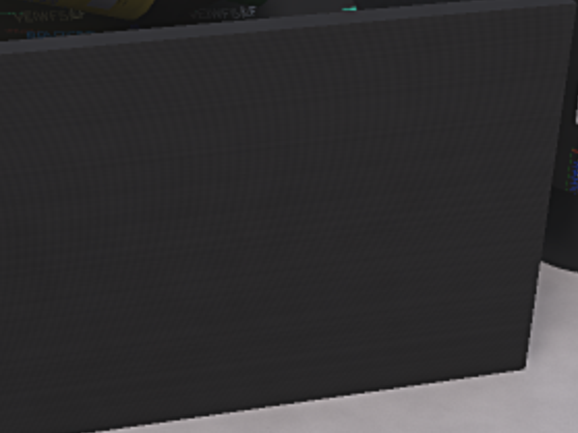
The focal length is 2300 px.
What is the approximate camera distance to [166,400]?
0.941 meters

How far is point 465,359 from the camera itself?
99.0 cm

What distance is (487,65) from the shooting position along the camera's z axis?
0.927m

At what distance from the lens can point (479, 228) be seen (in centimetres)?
96.2

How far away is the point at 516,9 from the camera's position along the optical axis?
0.920 m

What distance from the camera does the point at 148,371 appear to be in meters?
0.931

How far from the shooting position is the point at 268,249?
36.47 inches

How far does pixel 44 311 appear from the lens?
0.899 metres

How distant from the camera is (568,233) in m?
1.085
